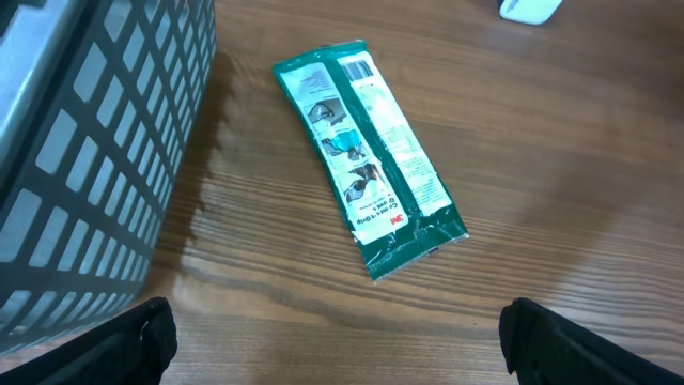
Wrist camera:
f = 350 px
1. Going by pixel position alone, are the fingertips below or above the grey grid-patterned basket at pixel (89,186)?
below
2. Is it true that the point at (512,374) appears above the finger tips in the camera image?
no
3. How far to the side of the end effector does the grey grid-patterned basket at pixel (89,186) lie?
left: 14.2 cm
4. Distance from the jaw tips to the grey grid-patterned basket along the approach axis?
10.3 cm
